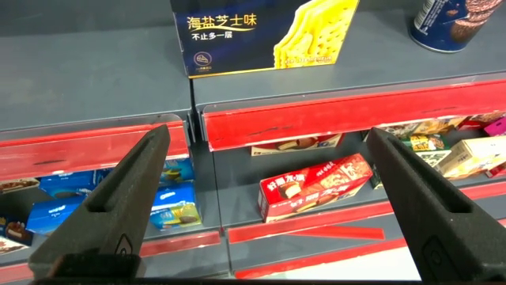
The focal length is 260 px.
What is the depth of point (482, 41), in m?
0.28
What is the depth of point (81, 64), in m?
0.24
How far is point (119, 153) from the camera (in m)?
0.22
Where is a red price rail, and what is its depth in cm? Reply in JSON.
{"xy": [394, 82], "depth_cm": 24.2}
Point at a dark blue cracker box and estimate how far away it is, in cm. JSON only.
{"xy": [16, 237], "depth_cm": 47.7}
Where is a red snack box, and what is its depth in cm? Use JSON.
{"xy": [296, 191], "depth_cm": 47.7}
